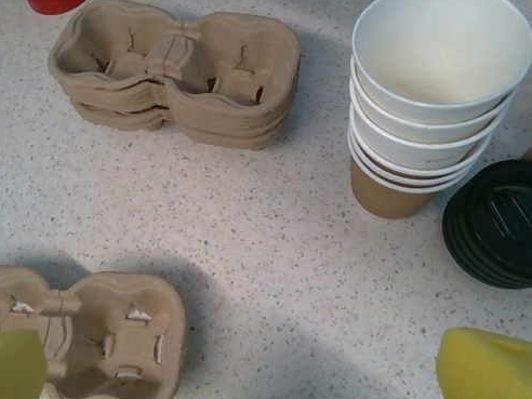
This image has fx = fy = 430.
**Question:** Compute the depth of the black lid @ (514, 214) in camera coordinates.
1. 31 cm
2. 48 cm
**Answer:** 1

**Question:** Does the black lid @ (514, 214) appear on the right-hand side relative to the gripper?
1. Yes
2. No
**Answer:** 1

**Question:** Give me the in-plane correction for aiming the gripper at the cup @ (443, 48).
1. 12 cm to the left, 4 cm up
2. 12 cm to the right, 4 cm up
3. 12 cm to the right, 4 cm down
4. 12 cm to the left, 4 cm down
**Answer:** 2

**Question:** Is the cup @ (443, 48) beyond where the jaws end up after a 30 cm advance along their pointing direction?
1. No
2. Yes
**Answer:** 1

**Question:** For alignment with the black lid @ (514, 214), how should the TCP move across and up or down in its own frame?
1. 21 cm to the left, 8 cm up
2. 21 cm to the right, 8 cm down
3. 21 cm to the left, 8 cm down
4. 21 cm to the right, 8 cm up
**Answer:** 2

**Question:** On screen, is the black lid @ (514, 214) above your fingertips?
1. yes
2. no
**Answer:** 1

